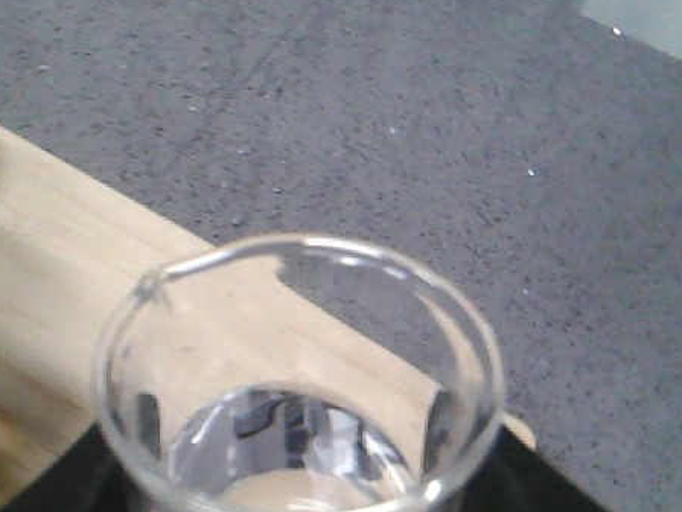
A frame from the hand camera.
[INFO] farther from camera (the surface at [536, 416] vs the surface at [186, 441]): The surface at [536, 416]
[INFO] farther from camera (the surface at [503, 20] vs the surface at [602, 494]): The surface at [503, 20]
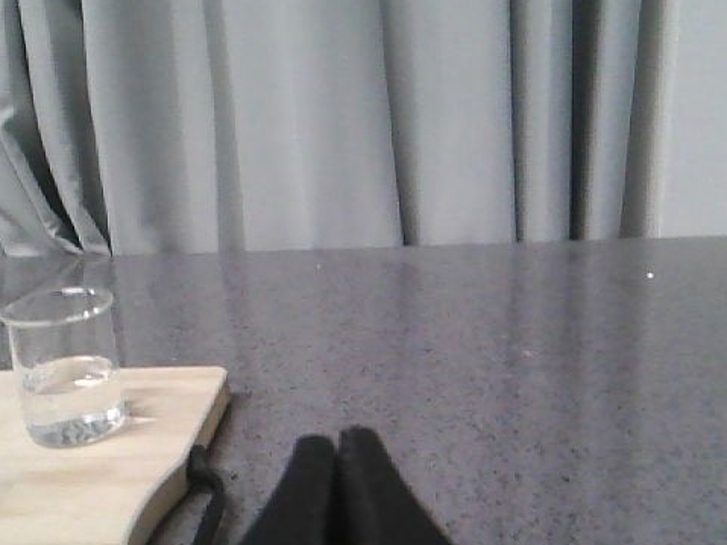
[INFO] farther from camera (the surface at [20, 533] vs the surface at [152, 3]): The surface at [152, 3]
[INFO] farther from camera (the surface at [164, 131] vs the surface at [595, 363]): The surface at [164, 131]
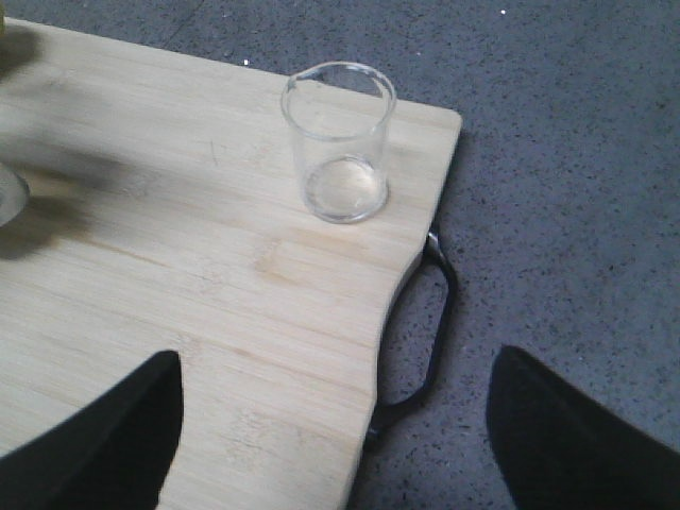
[INFO] farther from camera (the surface at [394, 64] vs the surface at [315, 448]): The surface at [394, 64]
[INFO] farther from camera (the surface at [657, 28] vs the surface at [364, 344]): The surface at [657, 28]
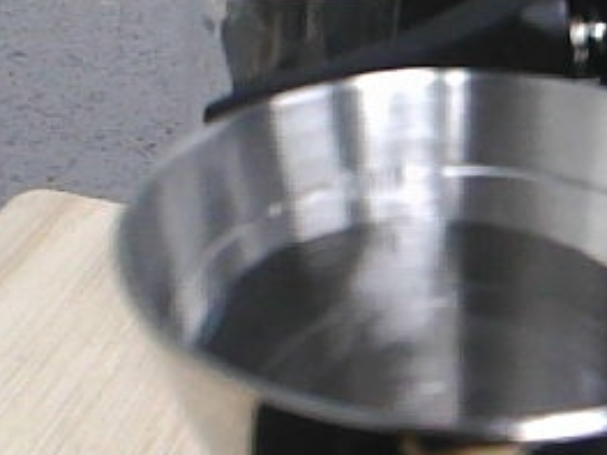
[INFO] farther from camera (the surface at [10, 370] vs the surface at [333, 199]): The surface at [10, 370]
[INFO] farther from camera (the surface at [561, 178] vs the surface at [125, 414]): The surface at [125, 414]
